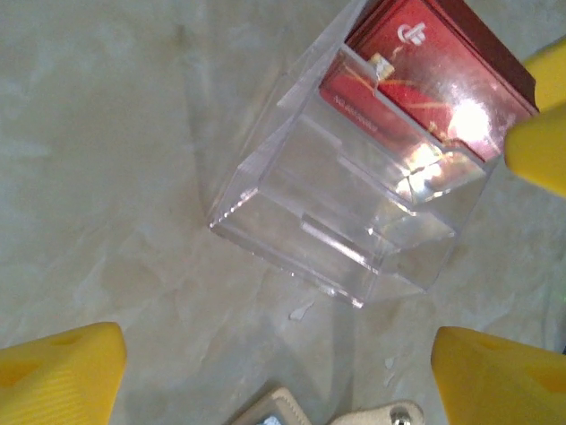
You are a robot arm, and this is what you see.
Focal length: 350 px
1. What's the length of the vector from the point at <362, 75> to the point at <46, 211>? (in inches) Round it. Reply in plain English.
distance from the point at <362, 75> to the point at <46, 211> is roughly 6 inches
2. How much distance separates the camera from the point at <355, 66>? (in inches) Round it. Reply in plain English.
The estimated depth of the point at <355, 66> from the camera is 6 inches.
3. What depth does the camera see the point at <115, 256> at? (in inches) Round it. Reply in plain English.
The point at <115, 256> appears at a camera distance of 6 inches.
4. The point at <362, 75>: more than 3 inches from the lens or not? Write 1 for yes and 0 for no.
1
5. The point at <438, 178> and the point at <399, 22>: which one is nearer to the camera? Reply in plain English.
For the point at <438, 178> versus the point at <399, 22>, closer to the camera is the point at <399, 22>.
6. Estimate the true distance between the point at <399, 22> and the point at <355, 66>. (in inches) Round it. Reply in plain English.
Between the point at <399, 22> and the point at <355, 66>, the distance is 1 inch.
